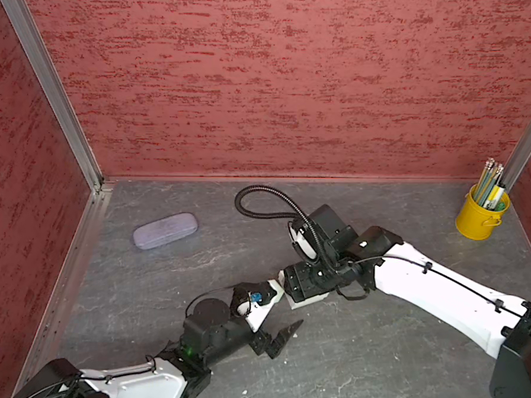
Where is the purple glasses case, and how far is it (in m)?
(162, 230), 1.078 m
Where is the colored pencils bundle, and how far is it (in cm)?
(489, 194), 105.4 cm
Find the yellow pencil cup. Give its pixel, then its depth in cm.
(472, 221), 105.5 cm
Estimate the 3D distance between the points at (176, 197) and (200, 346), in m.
0.621
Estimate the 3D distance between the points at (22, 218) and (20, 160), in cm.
12.7
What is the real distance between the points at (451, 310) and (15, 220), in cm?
86.3
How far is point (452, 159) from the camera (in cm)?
121.0
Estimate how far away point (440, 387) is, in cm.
87.3
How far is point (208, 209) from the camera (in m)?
1.167
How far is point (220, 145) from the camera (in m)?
1.166
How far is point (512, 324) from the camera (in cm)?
47.4
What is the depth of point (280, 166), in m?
1.232
